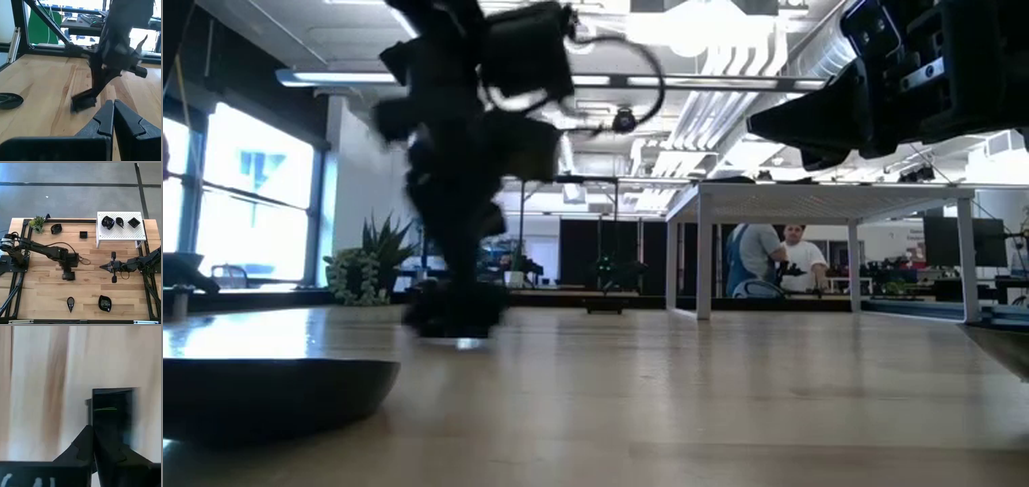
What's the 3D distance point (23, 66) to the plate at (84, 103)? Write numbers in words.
Thirty-one centimetres.
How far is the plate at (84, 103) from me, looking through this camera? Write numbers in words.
Thirty-four centimetres.
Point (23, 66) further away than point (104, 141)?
Yep.
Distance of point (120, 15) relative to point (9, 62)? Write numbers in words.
Forty-eight centimetres.
